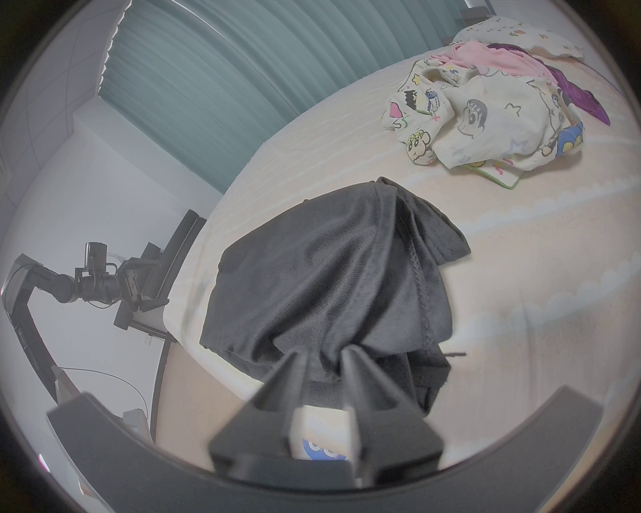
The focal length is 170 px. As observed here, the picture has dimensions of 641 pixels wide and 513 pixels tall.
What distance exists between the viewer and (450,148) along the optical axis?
11.9 cm

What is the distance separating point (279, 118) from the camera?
131.1 cm

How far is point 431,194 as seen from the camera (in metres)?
0.14

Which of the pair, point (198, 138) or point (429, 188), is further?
point (198, 138)

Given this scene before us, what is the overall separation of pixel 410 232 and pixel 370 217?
0.04m

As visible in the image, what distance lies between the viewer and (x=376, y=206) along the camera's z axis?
0.442ft

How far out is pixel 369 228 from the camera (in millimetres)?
133

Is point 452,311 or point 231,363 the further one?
point 231,363

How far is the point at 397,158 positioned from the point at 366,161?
0.168 feet

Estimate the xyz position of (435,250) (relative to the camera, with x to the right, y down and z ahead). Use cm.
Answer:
(7.8, -0.4, 10.5)

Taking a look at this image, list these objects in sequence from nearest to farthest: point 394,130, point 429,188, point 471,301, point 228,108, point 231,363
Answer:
point 471,301 → point 429,188 → point 231,363 → point 394,130 → point 228,108

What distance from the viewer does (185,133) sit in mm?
1395

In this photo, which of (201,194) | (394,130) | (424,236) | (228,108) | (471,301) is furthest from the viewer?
(201,194)

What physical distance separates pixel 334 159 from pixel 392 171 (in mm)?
144

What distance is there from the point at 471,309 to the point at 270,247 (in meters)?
0.21

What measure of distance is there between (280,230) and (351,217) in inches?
4.21

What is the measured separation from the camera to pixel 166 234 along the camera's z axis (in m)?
1.70

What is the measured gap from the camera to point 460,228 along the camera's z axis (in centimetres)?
11.3

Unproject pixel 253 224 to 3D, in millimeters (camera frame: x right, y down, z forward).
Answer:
(-146, -72, 362)

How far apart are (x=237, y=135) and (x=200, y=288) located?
1822mm

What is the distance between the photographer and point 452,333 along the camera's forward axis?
0.09m

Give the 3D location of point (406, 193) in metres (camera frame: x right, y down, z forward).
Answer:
(0.077, -0.057, 0.140)

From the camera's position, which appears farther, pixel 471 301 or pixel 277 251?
pixel 277 251
